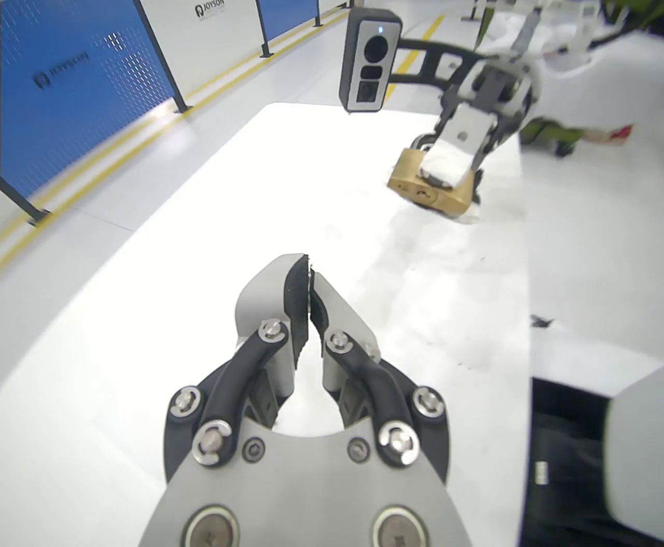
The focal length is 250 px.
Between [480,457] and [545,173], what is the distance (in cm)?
168.7

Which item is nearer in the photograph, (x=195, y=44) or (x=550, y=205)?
(x=550, y=205)

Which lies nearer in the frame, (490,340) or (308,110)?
(490,340)

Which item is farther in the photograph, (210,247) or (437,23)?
(437,23)

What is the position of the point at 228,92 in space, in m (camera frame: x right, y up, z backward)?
(-0.813, 1.754, -2.293)

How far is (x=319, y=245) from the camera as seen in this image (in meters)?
0.367

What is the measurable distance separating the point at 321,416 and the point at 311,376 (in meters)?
0.040

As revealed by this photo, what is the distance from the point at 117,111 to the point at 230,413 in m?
2.526

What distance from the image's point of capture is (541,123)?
1.237 m

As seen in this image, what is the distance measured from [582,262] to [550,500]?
3.324ft

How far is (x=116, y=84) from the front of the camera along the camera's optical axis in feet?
5.360

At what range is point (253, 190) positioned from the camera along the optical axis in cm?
45.3

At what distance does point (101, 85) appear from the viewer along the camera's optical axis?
5.115ft

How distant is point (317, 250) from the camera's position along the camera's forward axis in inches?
14.26

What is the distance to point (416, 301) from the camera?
304mm

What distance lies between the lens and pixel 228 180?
477mm

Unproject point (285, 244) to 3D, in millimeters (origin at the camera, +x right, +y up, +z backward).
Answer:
(-42, 48, -373)

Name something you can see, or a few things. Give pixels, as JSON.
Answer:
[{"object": "padlock", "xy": [432, 191]}]
